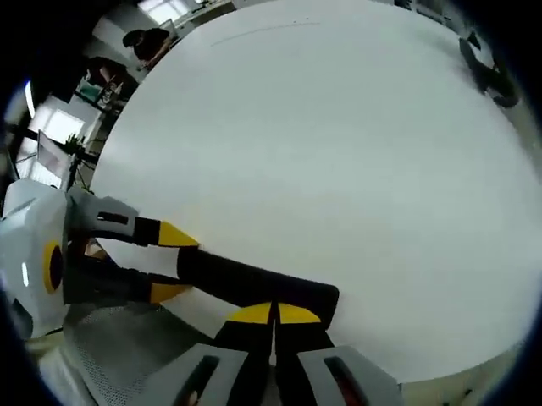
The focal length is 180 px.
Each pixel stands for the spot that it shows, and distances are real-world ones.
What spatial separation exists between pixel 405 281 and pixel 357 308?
0.046m

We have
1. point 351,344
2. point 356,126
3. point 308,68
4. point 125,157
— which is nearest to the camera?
point 351,344

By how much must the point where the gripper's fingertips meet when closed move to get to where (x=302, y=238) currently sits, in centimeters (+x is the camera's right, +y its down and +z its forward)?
(1.3, -3.8, 1.6)

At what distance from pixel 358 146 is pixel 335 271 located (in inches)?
4.39

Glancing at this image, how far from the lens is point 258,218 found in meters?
0.159

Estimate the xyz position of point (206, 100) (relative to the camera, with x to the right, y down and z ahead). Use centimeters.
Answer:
(-10.4, -18.5, 22.1)

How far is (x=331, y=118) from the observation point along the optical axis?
0.501ft

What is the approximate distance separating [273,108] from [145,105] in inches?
16.81

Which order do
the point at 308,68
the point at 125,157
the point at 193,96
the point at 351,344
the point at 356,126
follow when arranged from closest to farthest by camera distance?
the point at 351,344 < the point at 356,126 < the point at 308,68 < the point at 193,96 < the point at 125,157

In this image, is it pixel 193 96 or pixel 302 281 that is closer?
pixel 302 281

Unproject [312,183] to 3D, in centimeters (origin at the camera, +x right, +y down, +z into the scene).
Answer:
(3.4, -3.0, 14.9)

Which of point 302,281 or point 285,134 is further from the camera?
point 285,134

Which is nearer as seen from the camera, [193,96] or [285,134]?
[285,134]

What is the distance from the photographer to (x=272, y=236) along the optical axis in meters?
0.153

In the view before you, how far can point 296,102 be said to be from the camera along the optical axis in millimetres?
168

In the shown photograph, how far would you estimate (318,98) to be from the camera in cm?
16.1

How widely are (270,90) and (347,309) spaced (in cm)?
25.1

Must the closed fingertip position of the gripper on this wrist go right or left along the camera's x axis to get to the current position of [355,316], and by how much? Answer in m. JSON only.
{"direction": "right", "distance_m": 0.056}

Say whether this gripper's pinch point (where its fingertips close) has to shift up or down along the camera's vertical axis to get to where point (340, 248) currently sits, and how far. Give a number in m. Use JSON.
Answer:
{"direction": "up", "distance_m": 0.031}

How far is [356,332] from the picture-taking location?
0.377 ft

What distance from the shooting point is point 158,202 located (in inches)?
8.29

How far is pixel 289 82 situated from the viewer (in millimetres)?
178

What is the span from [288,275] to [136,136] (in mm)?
427

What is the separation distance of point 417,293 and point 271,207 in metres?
0.153

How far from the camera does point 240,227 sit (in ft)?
0.537

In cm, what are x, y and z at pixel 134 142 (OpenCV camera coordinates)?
(-31.4, -17.2, 28.8)

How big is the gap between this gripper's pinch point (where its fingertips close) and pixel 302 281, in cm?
1.6
